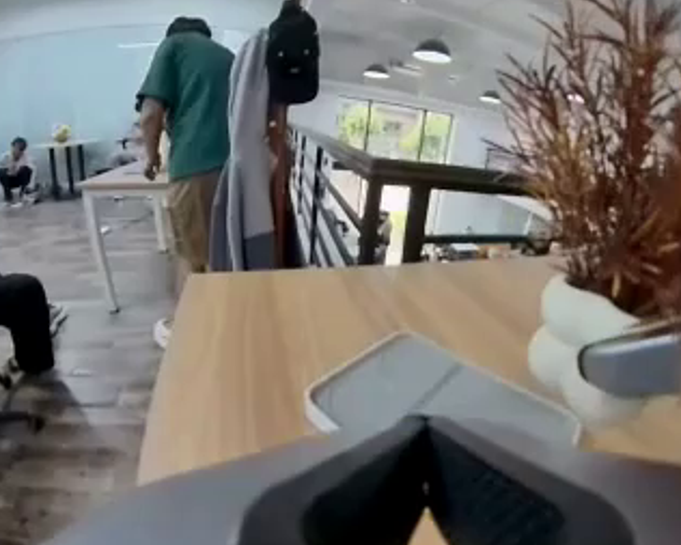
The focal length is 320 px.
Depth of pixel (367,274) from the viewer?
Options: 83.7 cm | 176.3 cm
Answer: 83.7 cm
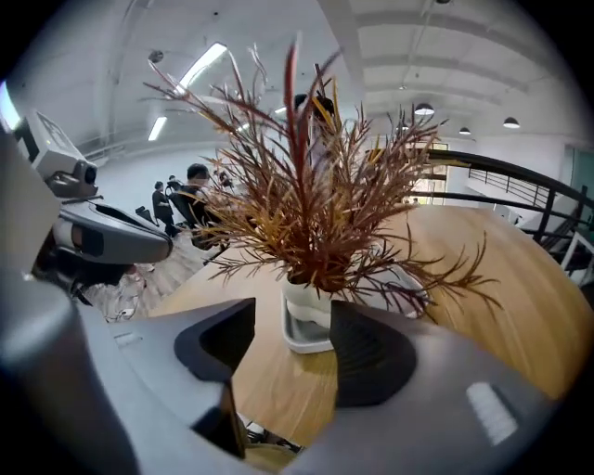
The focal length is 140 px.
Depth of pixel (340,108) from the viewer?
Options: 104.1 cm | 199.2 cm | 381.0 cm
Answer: 381.0 cm
